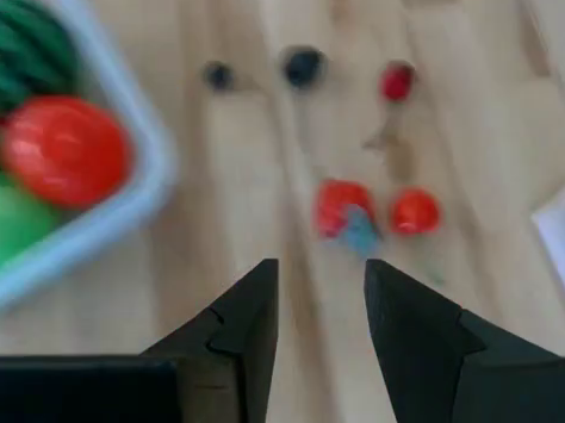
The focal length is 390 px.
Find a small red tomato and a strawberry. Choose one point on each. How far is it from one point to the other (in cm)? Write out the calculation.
Small red tomato: at (416, 211), depth ≈ 20.6 cm
Strawberry: at (341, 209), depth ≈ 20.0 cm
Gap across the image ≈ 4.1 cm
Depth gap = 20.6 − 20.0 = 0.6 cm
Distance = √(gap across the image² + depth gap²) = √(4.1² + 0.6²) = 4.1 cm
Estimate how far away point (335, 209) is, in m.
0.202
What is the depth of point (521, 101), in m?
0.242
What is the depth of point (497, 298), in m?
0.214
